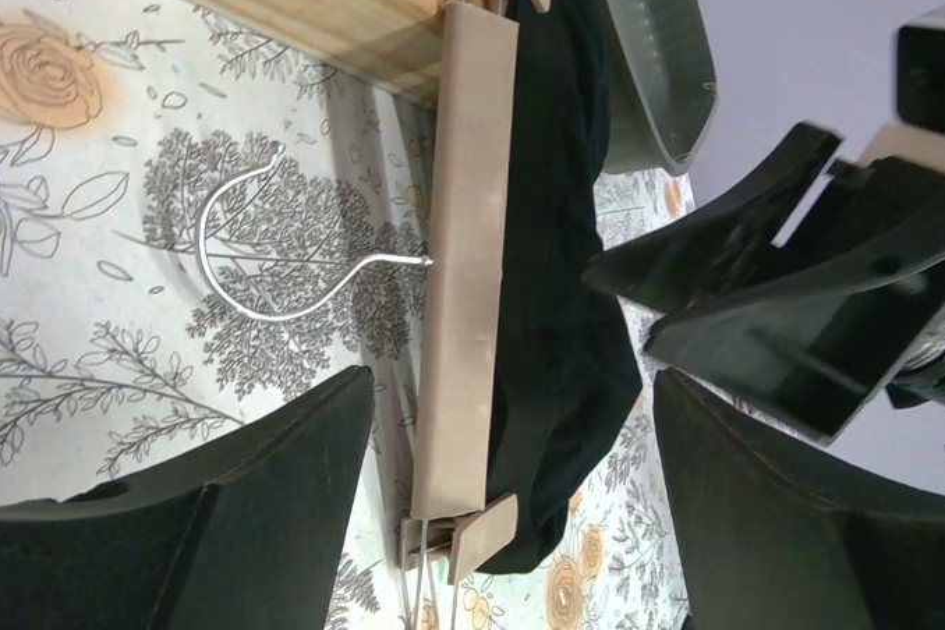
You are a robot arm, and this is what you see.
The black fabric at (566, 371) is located 138 millimeters from the end effector's fingertips.
